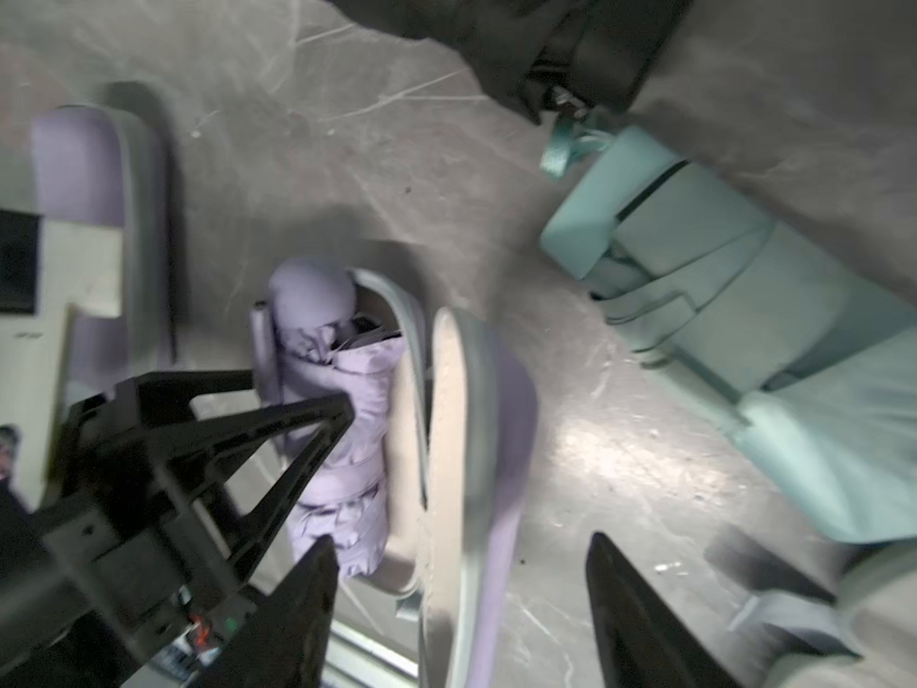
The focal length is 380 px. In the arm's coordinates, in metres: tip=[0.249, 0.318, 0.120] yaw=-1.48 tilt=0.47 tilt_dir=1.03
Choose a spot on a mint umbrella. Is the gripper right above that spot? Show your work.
Mint umbrella: at (745, 333)
Spot straight below the gripper: (536, 400)
Offset right in the image ≈ 0.071 m
Offset up in the image ≈ 0.045 m
Image right, in the arm's axes = (cos(yaw), sin(yaw)) = (cos(-1.48), sin(-1.48)) = (0.091, -0.996)
Image up, in the arm's axes = (-sin(yaw), cos(yaw)) = (0.996, 0.091)
Move = offset right × image right + offset up × image up = 0.071 × (0.091, -0.996) + 0.045 × (0.996, 0.091) = (0.051, -0.067) m
New position = tip + move = (0.249, 0.318) + (0.051, -0.067) = (0.300, 0.251) m
Length of the move = √(0.051² + (-0.067)²) = 0.084 m
Lined up (within 0.02 m)? 0.084 ≥ 0.02, so no
